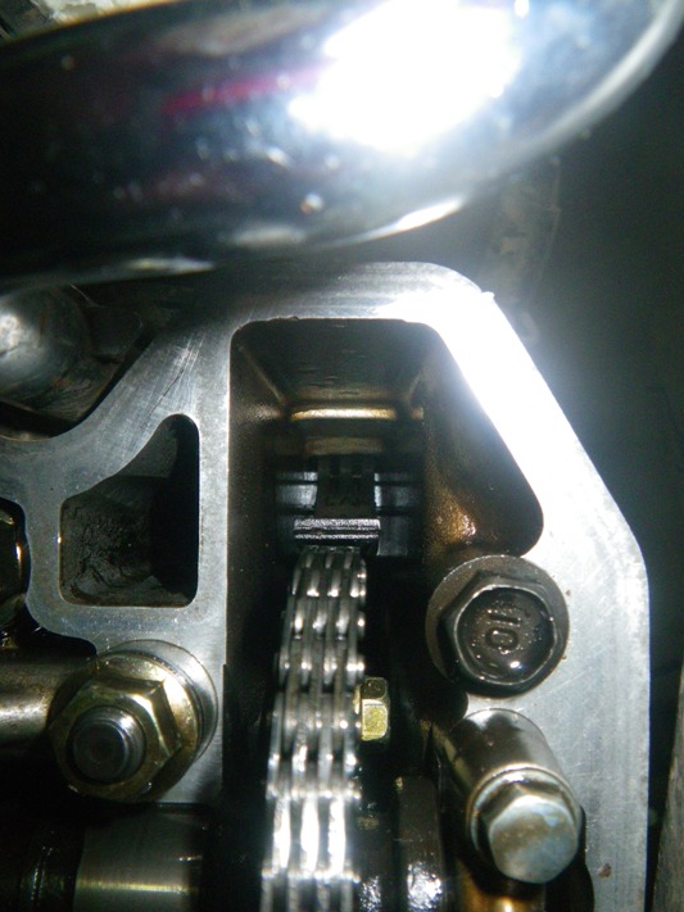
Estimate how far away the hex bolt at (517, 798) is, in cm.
9.6
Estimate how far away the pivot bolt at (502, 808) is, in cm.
9.6
